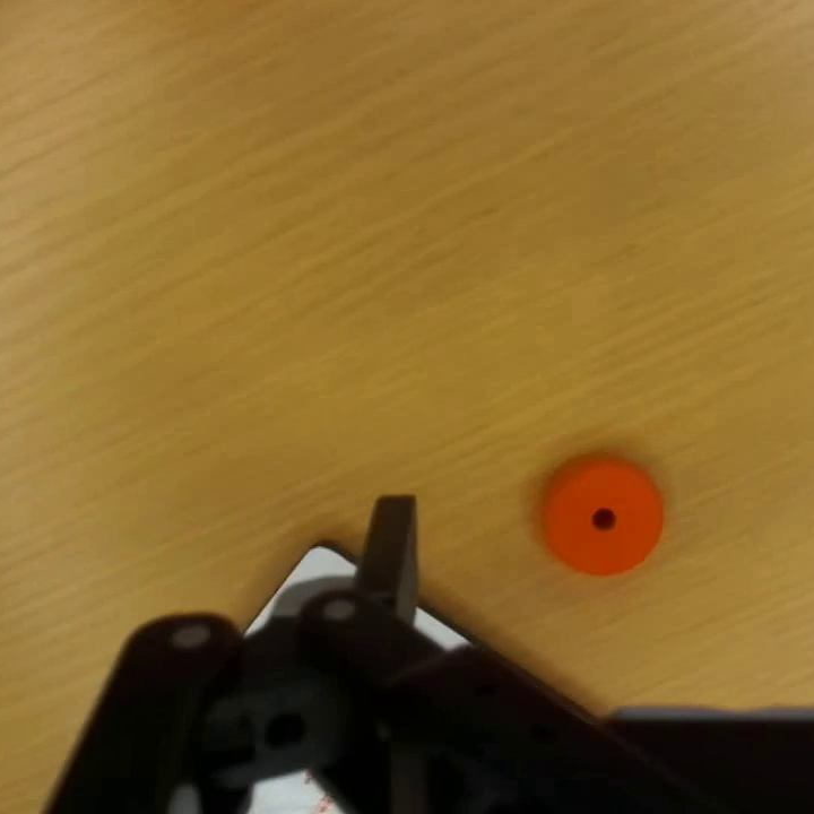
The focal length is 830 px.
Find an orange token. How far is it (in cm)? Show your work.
Position in the image: (604, 499)
Endpoints: (540, 515), (663, 515)
Apparent size = 663 − 540 = 123 px
Physical size ≈ 3.7 cm
Distance from the camera = focal length × physical size / apparent size = 830 × 3.7 / 123 = 25.0 cm
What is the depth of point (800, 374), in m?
0.250
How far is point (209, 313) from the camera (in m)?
0.237
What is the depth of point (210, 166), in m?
0.228
